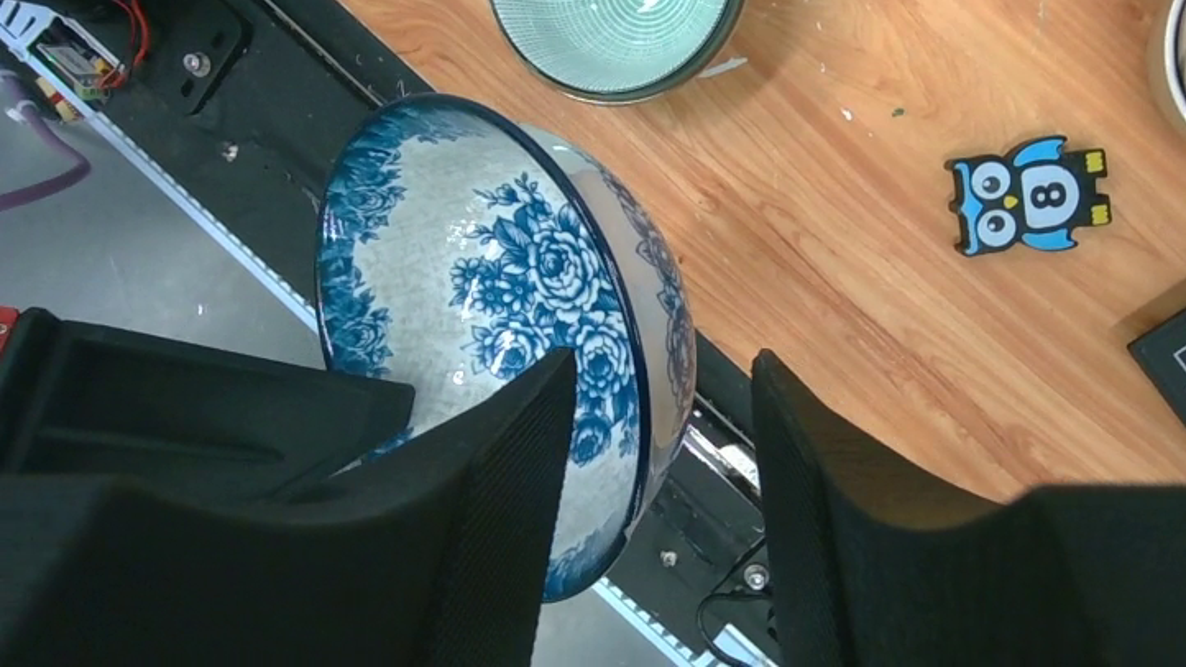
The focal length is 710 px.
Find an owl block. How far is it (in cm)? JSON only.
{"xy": [1027, 197], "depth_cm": 33.5}
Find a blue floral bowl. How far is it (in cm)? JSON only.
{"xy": [495, 257], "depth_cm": 19.9}
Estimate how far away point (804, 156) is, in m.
0.366
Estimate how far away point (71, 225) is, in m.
0.440
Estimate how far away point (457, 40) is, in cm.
38.6
